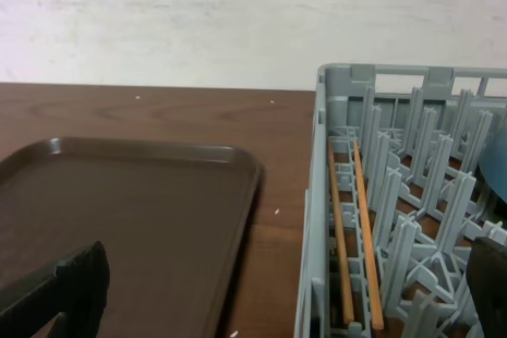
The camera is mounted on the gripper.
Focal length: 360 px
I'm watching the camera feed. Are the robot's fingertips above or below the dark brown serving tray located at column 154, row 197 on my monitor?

In the picture, the robot's fingertips are below the dark brown serving tray located at column 154, row 197.

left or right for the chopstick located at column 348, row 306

Right, judging by the image.

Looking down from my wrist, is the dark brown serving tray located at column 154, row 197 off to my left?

Yes

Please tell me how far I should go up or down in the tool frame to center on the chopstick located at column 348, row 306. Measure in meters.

The gripper's vertical error to the chopstick located at column 348, row 306, expressed in its own frame, is 0.134 m down.

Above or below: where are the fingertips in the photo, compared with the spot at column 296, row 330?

The fingertips appear above the spot at column 296, row 330 in the photo.

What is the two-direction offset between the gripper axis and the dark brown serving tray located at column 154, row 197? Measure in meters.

Move 0.142 m to the left and 0.139 m down.

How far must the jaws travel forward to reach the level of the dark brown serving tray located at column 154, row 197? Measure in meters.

About 0.240 m.

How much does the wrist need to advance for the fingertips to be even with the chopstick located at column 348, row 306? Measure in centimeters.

Approx. 10.1 cm.

